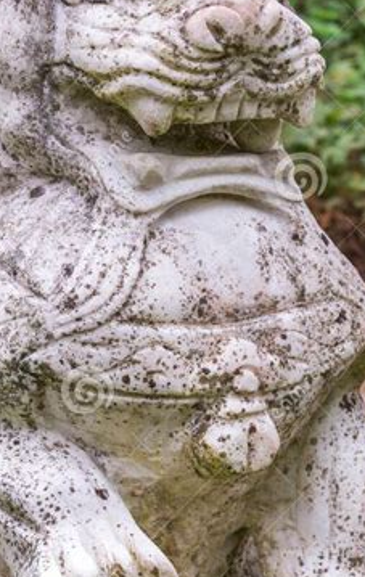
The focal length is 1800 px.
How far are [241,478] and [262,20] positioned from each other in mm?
709

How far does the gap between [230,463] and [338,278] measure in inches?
14.8

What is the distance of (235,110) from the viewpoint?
274 centimetres

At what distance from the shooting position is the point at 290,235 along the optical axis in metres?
2.86

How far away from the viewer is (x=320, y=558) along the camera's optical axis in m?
2.91

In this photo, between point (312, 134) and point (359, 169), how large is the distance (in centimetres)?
30

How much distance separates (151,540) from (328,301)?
471mm

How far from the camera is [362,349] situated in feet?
9.49

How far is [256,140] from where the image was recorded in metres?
2.84

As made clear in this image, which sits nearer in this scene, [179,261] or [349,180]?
[179,261]

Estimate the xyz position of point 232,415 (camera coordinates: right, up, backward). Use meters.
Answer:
(0.08, -0.19, -2.71)

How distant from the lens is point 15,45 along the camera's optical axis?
2.80m

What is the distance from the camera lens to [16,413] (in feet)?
9.02

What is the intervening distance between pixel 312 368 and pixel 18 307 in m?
0.47

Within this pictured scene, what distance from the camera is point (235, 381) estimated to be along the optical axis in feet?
8.88

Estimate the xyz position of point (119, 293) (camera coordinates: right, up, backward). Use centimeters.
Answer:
(-9, -1, -266)

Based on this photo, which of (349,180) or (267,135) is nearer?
(267,135)

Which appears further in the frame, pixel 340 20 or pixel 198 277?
pixel 340 20

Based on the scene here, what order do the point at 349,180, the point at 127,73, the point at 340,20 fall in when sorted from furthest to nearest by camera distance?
the point at 340,20 > the point at 349,180 > the point at 127,73

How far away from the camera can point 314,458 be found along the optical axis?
292 cm

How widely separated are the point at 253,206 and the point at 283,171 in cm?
9

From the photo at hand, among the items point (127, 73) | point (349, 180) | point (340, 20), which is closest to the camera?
point (127, 73)

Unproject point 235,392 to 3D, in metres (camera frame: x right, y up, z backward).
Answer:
(0.08, -0.16, -2.72)
